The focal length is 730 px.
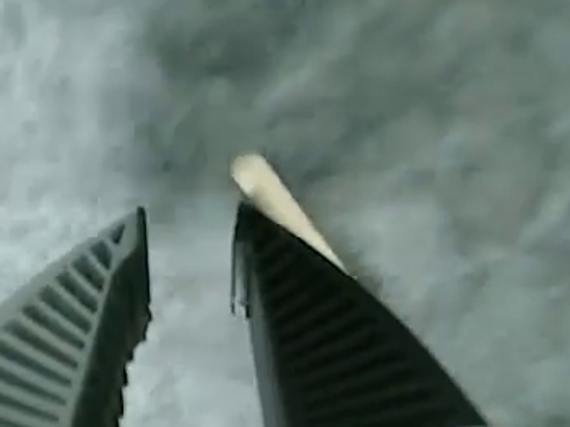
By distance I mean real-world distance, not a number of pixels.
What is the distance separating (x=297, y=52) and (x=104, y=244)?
0.042 m

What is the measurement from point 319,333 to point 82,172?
44mm

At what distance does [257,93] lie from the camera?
10.5cm

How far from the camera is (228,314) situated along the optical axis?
0.133 m

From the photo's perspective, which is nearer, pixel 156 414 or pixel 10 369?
pixel 10 369

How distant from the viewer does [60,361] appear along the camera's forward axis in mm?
92

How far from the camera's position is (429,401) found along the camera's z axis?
3.48 inches

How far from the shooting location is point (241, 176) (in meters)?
0.113

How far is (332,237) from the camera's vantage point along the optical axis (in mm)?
123

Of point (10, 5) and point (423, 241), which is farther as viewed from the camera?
point (423, 241)

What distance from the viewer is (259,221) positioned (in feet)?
0.384

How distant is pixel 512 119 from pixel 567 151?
0.011 meters

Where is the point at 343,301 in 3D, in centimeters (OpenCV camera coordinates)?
(0.8, 1.2, 10.3)

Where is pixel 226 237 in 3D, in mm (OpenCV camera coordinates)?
(-10, 4, 122)

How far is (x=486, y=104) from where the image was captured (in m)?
0.109

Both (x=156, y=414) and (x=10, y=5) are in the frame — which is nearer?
(x=10, y=5)

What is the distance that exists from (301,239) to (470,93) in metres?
0.033

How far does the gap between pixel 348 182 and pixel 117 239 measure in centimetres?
3.8

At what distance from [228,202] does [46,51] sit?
3.7cm

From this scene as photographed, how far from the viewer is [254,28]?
9.8 cm

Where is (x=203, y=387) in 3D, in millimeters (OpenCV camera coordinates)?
(-16, 34, 146)
